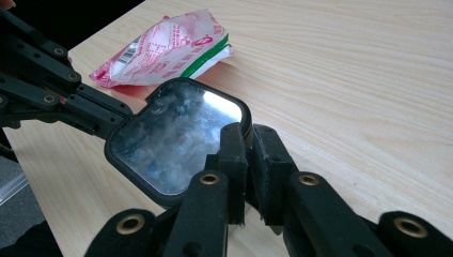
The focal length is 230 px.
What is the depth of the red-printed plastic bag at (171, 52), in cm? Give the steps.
Real size ≈ 13.7 cm
Opposite edges: (122, 84), (217, 23)
Size in pixels = √((217 − 122)² + (84 − 23)²) = 113 px
Distance = focal length × real size / size in pixels = 230 × 13.7 / 113 = 27.9 cm
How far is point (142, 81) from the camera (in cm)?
24.7
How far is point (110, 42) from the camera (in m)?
0.418
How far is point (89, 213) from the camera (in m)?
0.218
